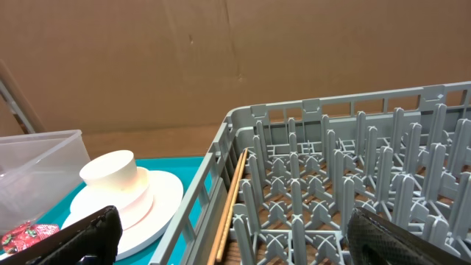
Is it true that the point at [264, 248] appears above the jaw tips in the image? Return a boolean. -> False
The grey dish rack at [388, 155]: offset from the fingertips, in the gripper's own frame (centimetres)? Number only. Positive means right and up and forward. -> [+17.7, -6.8, +16.6]
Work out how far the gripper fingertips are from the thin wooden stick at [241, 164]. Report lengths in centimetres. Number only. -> 33.0
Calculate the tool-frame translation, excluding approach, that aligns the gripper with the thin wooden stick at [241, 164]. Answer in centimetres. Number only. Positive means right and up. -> [+1.1, -15.8]
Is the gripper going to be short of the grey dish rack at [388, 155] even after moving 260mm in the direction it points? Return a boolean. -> False
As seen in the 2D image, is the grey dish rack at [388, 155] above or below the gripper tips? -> Above
